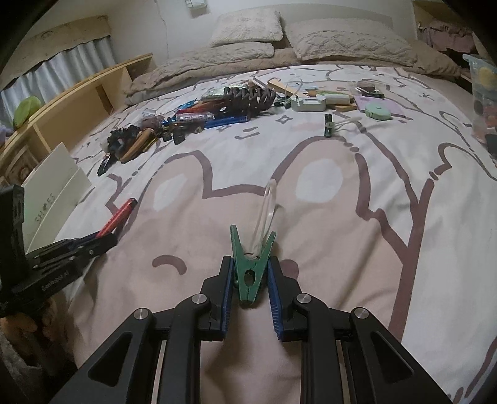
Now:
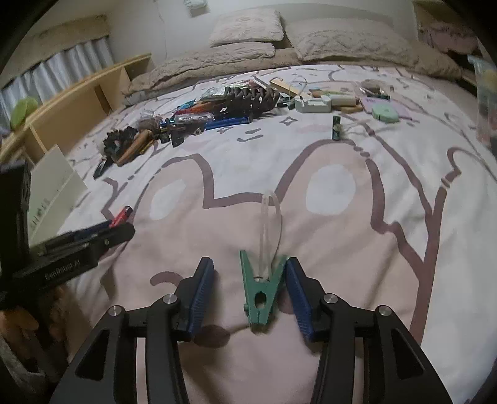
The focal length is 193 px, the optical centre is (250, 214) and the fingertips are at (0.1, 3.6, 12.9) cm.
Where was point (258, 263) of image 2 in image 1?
[250, 242]
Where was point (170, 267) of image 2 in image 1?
[171, 251]
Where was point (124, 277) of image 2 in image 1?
[128, 262]
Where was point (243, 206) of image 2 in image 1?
[238, 196]
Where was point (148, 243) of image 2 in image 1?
[151, 231]
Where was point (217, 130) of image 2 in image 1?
[217, 129]
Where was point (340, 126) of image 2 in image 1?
[332, 124]
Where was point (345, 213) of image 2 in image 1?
[332, 202]
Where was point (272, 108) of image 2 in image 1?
[269, 107]
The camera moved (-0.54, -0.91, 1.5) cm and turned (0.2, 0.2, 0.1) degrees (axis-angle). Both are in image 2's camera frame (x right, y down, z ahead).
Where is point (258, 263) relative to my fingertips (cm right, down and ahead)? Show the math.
Same point in image 1: (250, 242)
Lens distortion: too large to triangulate
Estimated depth ≈ 12.1 cm
Right of the camera = (x - centre x) · depth / focal length = (258 - 250) · 12.1 / 193 = 0.5 cm
Down from the camera = (y - centre y) · depth / focal length = (263 - 214) · 12.1 / 193 = 3.1 cm
Offset = (right, down, depth) - fingertips = (0.5, 3.1, 12.1) - (0.1, 3.6, 12.9) = (0.4, -0.5, -0.8) cm
Between the fingers? yes
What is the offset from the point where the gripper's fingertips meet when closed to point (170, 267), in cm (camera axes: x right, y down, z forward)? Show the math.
Same point in image 1: (171, 251)
Lens distortion: too large to triangulate
Estimated depth ≈ 13.2 cm
Right of the camera ≈ -6.0 cm
Down from the camera ≈ 4.0 cm
Offset = (right, down, depth) - fingertips = (-6.0, 4.0, 13.2) - (0.1, 3.6, 12.9) = (-6.1, 0.4, 0.3) cm
Between the fingers? no
